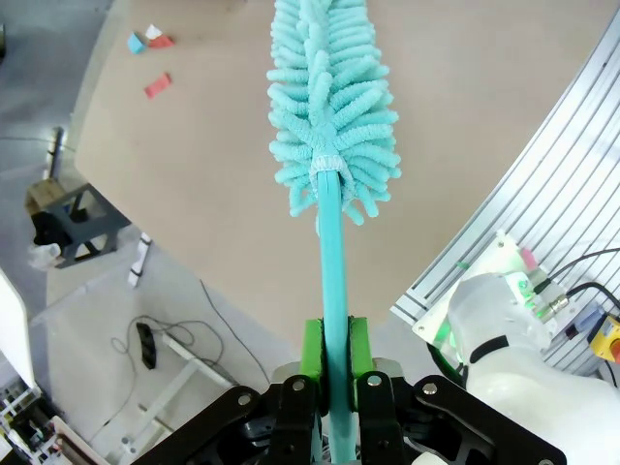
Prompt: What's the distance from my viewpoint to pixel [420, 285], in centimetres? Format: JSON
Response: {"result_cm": 59.3}

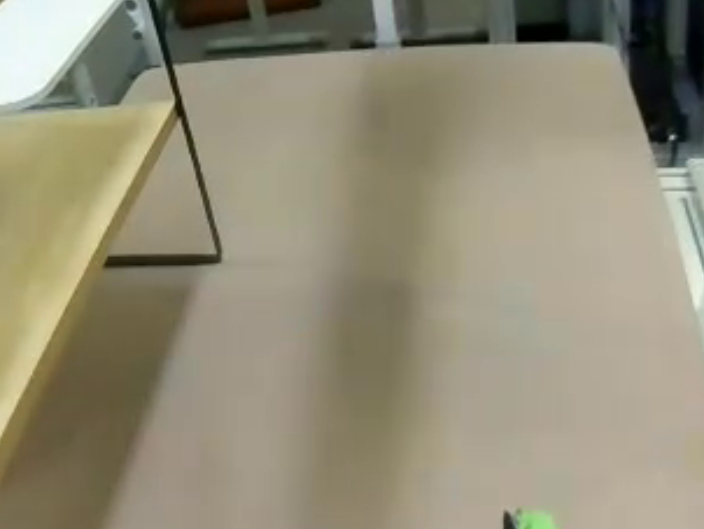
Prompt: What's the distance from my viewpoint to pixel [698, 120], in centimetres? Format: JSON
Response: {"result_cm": 205.1}

